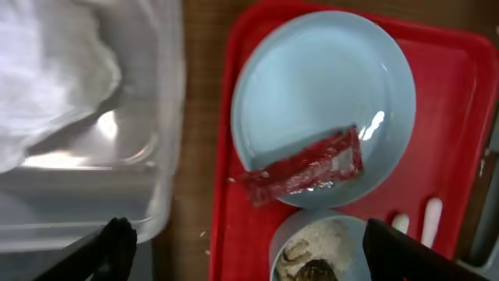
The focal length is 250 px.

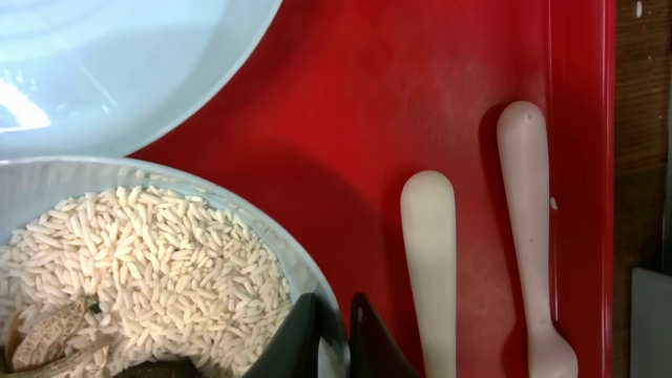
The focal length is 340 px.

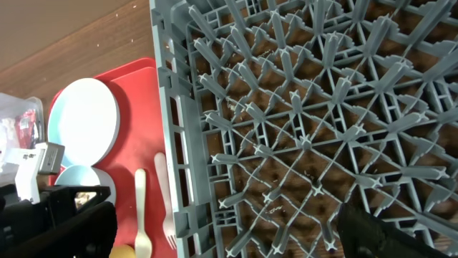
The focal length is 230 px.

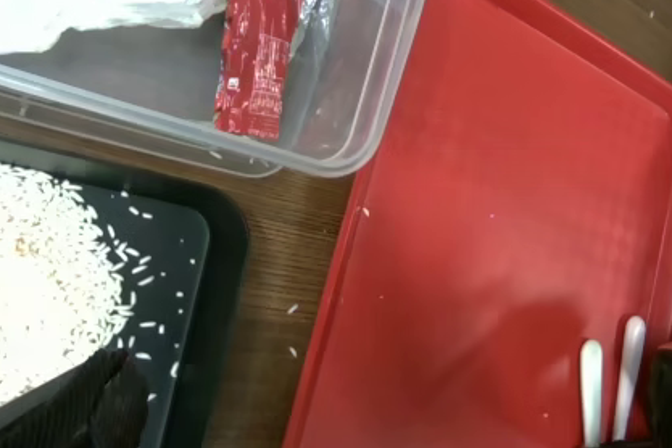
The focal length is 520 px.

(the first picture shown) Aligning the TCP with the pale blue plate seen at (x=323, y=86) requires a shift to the right.
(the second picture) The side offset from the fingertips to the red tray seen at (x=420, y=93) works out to 3.3 cm to the right.
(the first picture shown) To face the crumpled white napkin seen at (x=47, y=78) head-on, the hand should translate 13.9 cm to the left and 3.5 cm up.
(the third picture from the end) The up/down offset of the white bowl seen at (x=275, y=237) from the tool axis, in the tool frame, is 0.6 cm up.
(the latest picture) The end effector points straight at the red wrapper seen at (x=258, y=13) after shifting 6.4 cm to the left and 3.9 cm up.
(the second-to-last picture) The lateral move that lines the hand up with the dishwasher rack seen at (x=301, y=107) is 10.0 cm to the right.
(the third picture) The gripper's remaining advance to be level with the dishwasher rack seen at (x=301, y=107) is 22.6 cm.
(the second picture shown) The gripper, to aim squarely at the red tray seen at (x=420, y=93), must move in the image up.
